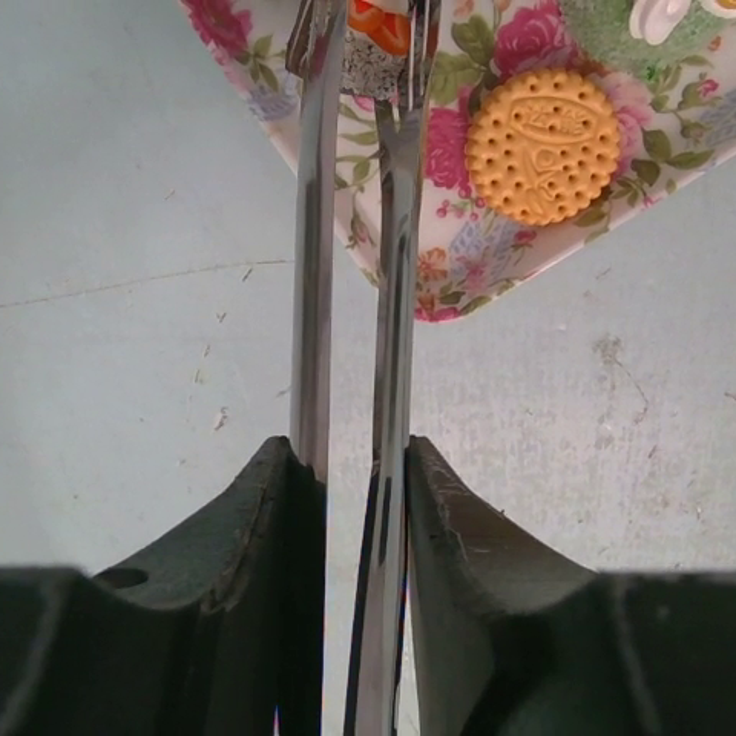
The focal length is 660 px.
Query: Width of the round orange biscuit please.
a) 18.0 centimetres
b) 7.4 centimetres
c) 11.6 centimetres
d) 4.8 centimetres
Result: d
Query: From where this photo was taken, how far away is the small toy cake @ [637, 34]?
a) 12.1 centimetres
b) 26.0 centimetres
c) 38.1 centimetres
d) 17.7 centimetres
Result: d
